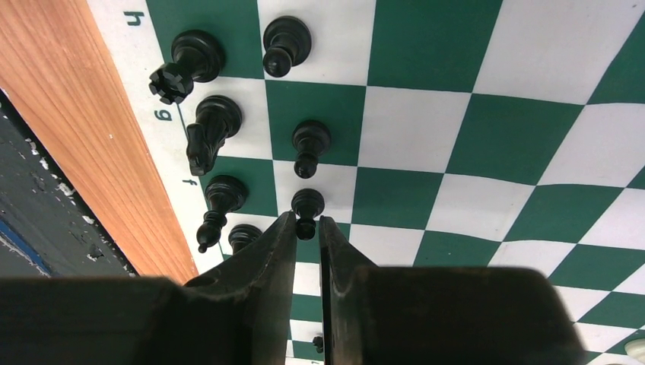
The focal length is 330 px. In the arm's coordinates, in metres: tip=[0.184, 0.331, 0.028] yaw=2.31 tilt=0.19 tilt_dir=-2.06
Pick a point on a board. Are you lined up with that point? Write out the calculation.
Board: pixel (475, 96)
Where the gripper would land: (306, 220)
Offset right in the picture ≈ 0.062 m
Offset up in the picture ≈ 0.058 m
Picture right, in the arm's axes = (cos(yaw), sin(yaw)) = (cos(2.31), sin(2.31)) = (-0.674, 0.739)
Picture up, in the arm's axes = (-sin(yaw), cos(yaw)) = (-0.739, -0.674)
Move = offset right × picture right + offset up × picture up = 0.062 × (-0.674, 0.739) + 0.058 × (-0.739, -0.674) = (-0.085, 0.007) m
New position = tip + move = (0.184, 0.331) + (-0.085, 0.007) = (0.099, 0.338) m
Distance to move = √((-0.085)² + 0.007²) = 0.085 m
Lined up (within 0.02 m)? 0.085 ≥ 0.02, so no
